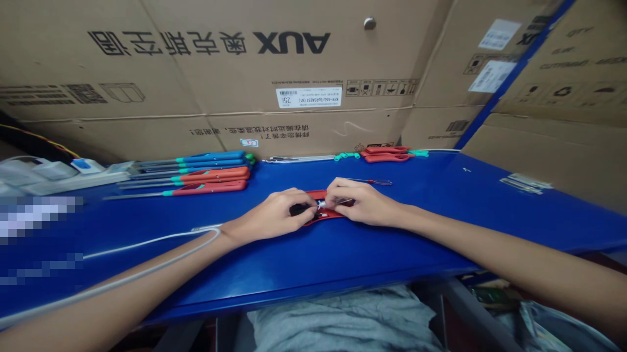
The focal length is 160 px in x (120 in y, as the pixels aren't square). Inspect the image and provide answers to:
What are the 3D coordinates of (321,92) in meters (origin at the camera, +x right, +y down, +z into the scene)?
(0.007, -0.244, 0.347)

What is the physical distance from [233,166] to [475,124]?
2.310 ft

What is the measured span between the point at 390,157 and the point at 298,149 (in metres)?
0.27

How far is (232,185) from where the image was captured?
33.5 centimetres

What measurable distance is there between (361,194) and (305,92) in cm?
31.4

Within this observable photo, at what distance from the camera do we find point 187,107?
1.111ft

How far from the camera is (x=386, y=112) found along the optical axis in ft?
1.32

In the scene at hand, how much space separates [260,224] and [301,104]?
34.1 cm

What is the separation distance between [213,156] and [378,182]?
0.39m

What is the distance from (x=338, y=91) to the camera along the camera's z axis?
35.0 cm

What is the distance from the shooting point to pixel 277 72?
0.31m

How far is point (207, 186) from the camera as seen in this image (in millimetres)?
339

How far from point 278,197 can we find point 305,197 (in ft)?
0.14

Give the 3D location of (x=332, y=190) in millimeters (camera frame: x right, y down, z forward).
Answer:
(20, 27, 227)

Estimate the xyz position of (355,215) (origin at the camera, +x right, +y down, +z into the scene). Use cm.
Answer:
(5.2, 7.6, 22.5)

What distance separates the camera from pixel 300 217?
225mm

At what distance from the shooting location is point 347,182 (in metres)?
0.24

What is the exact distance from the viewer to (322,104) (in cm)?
36.5
